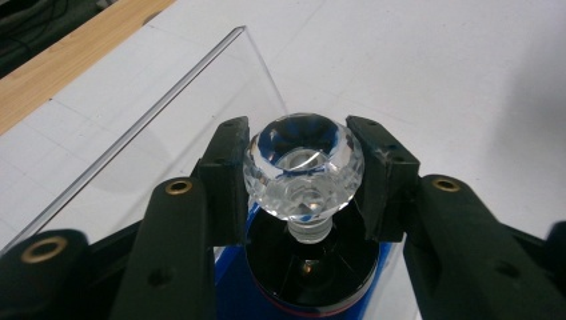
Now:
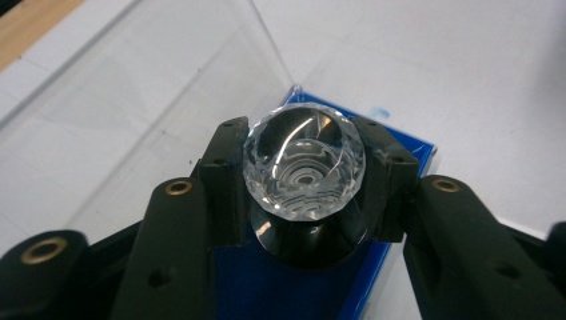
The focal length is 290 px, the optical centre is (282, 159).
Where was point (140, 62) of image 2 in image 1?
[161, 107]
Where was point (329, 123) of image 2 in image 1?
moved
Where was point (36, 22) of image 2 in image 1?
[64, 66]
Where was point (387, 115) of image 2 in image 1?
hidden
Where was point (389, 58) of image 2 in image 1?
[376, 112]
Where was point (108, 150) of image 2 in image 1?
[131, 185]
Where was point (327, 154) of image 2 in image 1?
moved
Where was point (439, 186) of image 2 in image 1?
on the gripper
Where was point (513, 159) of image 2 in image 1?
hidden
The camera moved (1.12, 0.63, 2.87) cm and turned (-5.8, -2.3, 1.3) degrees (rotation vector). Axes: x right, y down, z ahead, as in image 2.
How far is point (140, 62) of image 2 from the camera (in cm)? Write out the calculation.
Match in image 1: (161, 107)
Lens distortion: small
With the camera's turn undone = (161, 107) rotated by (5.8, 2.3, -1.3) degrees = (170, 80)
Parallax in x = 170 - 140 = 30 px
Pixels from centre = 170 - 282 = -112 px
Depth = (focal length * move right - pixels from centre * move ahead) / parallax = (290 * 1.12 - (-112) * 2.87) / 30 = (324.8 - (-321.44)) / 30 = 646.24 / 30 = 21.5 cm
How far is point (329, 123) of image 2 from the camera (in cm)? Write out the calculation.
Match in image 1: it moved, so can't triangulate
Depth: about 10.0 cm
